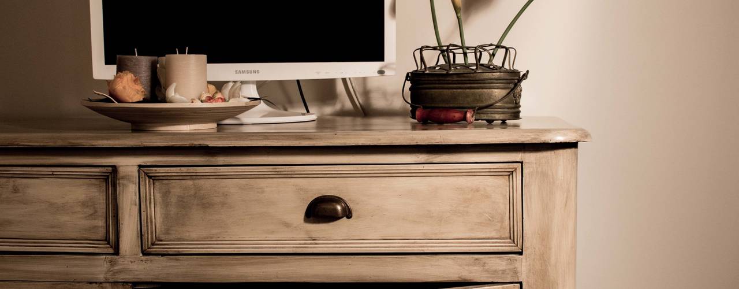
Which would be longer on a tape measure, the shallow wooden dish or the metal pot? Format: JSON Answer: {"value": "shallow wooden dish"}
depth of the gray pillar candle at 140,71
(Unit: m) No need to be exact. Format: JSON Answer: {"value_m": 1.5}
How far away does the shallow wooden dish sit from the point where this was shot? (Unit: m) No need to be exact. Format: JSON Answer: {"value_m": 1.4}
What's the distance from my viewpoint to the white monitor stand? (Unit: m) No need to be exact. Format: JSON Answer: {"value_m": 1.7}
